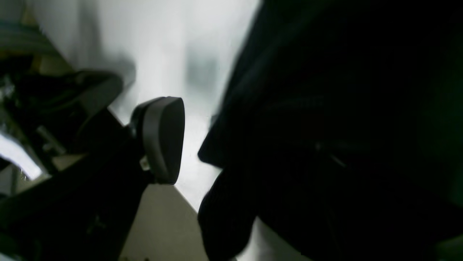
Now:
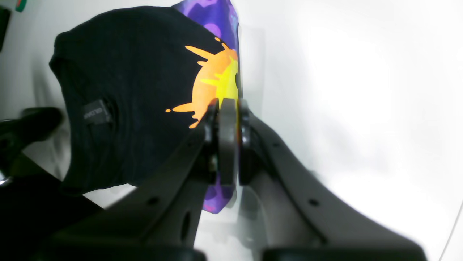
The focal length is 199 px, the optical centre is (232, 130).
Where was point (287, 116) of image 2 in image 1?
out of view
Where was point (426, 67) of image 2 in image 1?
out of view
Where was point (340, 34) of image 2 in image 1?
out of view
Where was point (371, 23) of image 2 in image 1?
out of view
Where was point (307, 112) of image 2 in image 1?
out of view
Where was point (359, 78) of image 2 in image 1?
out of view
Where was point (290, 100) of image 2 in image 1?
out of view
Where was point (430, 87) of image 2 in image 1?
out of view
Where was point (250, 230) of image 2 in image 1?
out of view
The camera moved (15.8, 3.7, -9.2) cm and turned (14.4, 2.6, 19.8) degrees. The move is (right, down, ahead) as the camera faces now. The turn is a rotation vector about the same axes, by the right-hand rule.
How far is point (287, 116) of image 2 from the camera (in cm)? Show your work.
Same point in image 1: out of view, so can't triangulate
Estimated depth ~ 18.0 cm
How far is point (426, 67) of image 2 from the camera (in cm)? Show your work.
Same point in image 1: out of view, so can't triangulate
Estimated depth ~ 13.9 cm
